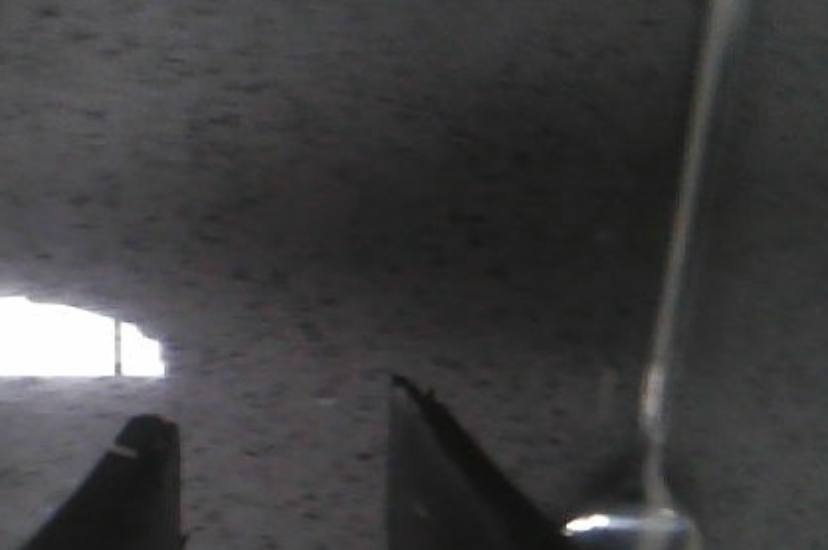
How far ahead, along the approach direction, is the spoon near (x=644, y=537) from the gripper fingers? -> 9.1 centimetres from the fingertips.
Am I supposed to move up or down in my camera frame to point at the spoon near (x=644, y=537)? -> Move down in the image.
If I wanted my jaws lined up with the spoon near (x=644, y=537), how far would I slide sideways? -> Roughly 8.3 centimetres right for the spoon near (x=644, y=537).
